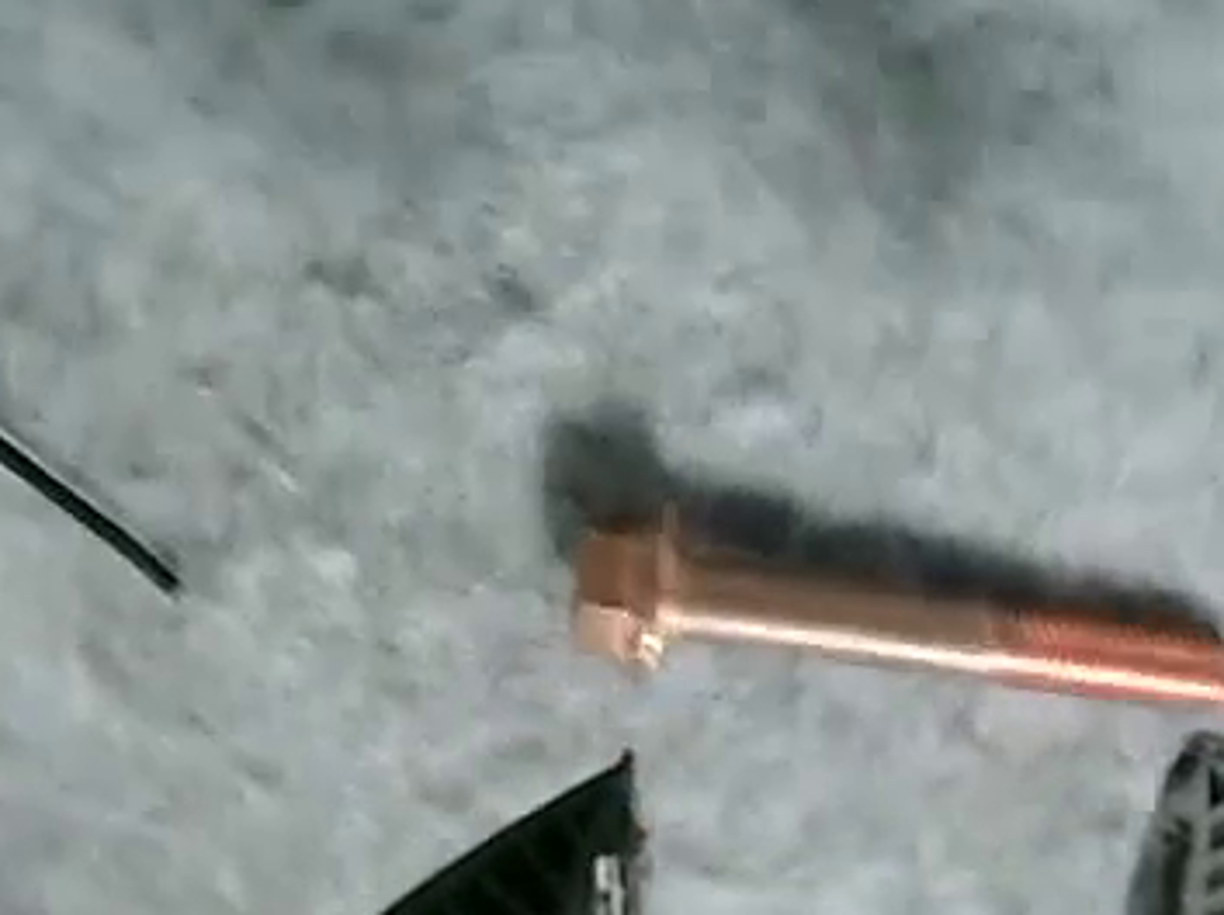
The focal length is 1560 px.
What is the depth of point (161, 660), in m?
0.177
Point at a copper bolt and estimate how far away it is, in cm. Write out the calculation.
Location: (899, 629)
Opposite edges: (578, 587), (1180, 628)
Span in the image = sqrt((1180 - 578)^2 + (628 - 587)^2) = 603 px
Actual span: about 6.6 cm
Depth = focal length * actual span / span in the image = 1560 * 6.6 / 603 = 17.1 cm
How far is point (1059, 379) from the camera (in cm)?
15.9
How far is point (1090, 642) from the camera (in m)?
0.170
